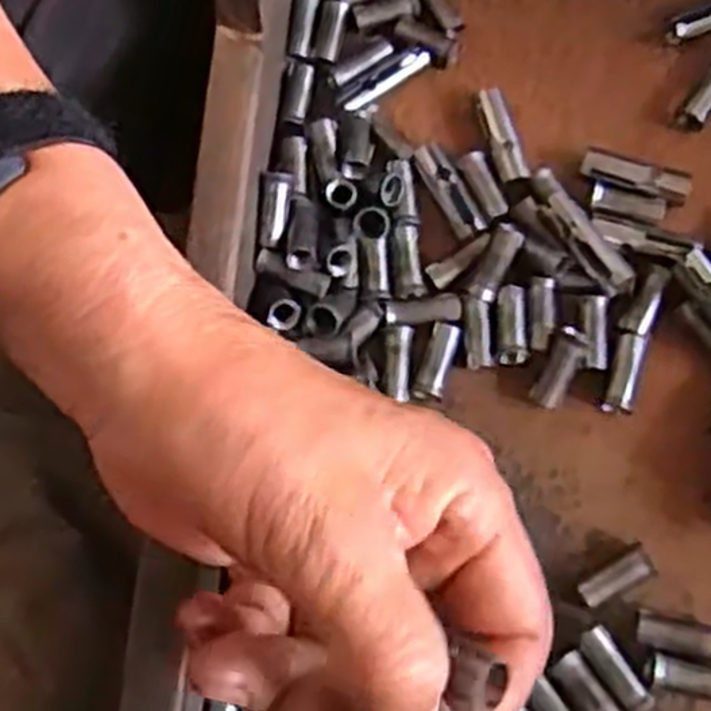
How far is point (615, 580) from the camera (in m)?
0.31
